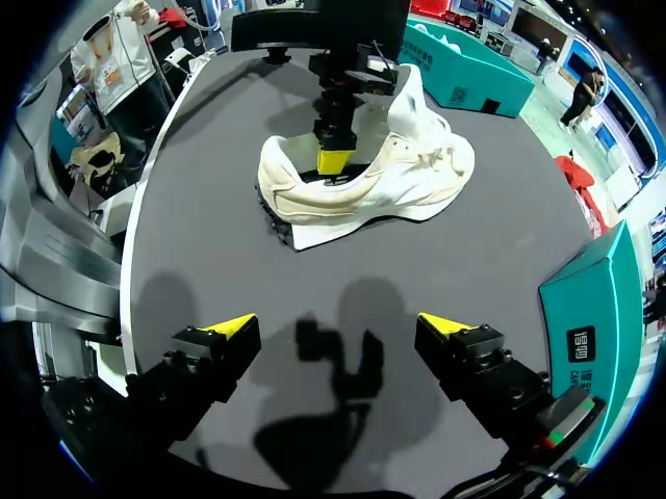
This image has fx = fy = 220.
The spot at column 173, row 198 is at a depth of 28.2cm.
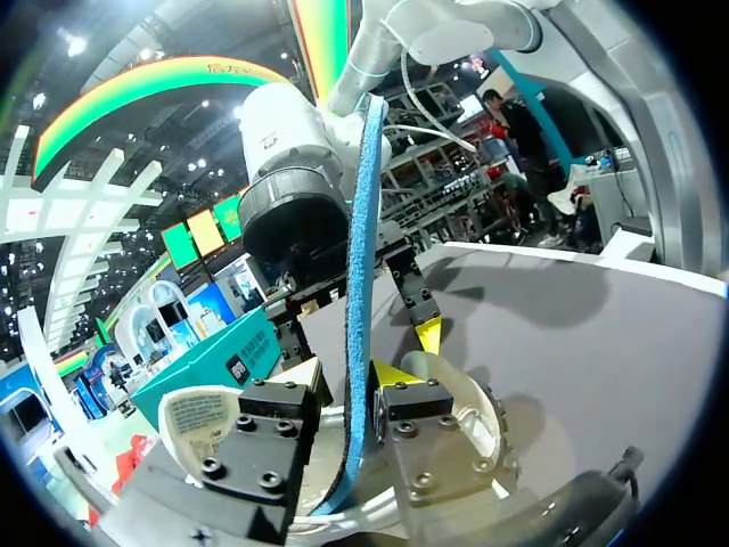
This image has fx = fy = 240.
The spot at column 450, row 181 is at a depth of 221.1cm.
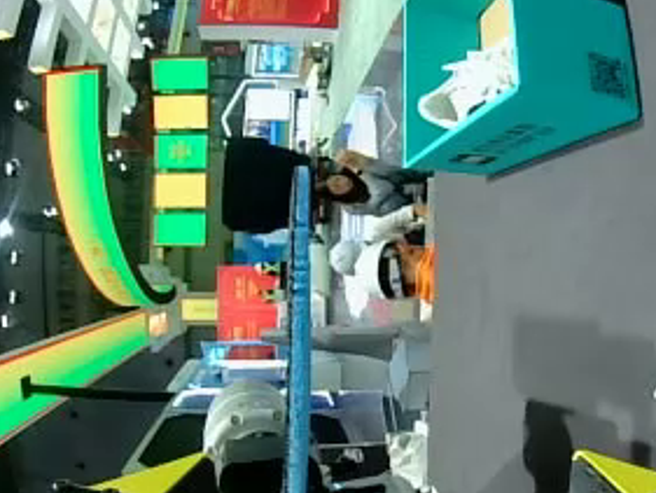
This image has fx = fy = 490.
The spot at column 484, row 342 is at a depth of 74.5cm.
